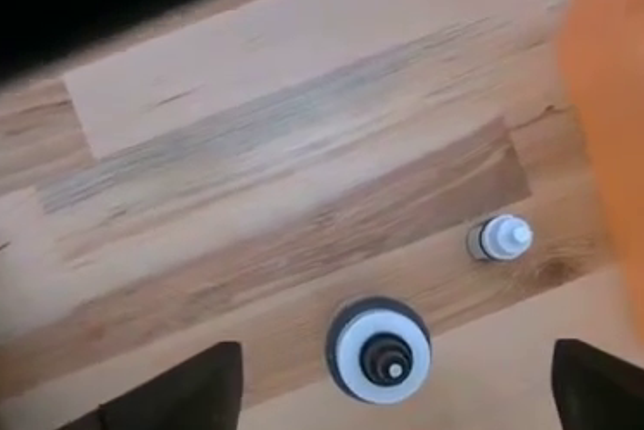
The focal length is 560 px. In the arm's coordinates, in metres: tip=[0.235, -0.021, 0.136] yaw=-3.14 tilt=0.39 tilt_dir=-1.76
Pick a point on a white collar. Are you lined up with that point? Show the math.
White collar: pixel (378, 351)
Going straight down, the gripper lands at: (372, 344)
Error right in the picture ≈ 0.001 m
Error up in the picture ≈ -0.002 m
Picture right, in the arm's axes = (cos(yaw), sin(yaw)) = (cos(-3.14), sin(-3.14)) = (-1.000, -0.002)
Picture up, in the arm's axes = (-sin(yaw), cos(yaw)) = (0.002, -1.000)
Move = error right * picture right + error up * picture up = 0.001 * (-1.000, -0.002) + (-0.002) * (0.002, -1.000) = (-0.001, 0.002) m
Goal = tip + move = (0.235, -0.021) + (-0.001, 0.002) = (0.234, -0.019) m
Distance to move = sqrt((-0.001)^2 + 0.002^2) = 0.002 m
Lined up (within 0.02 m)? 0.002 < 0.02, so yes
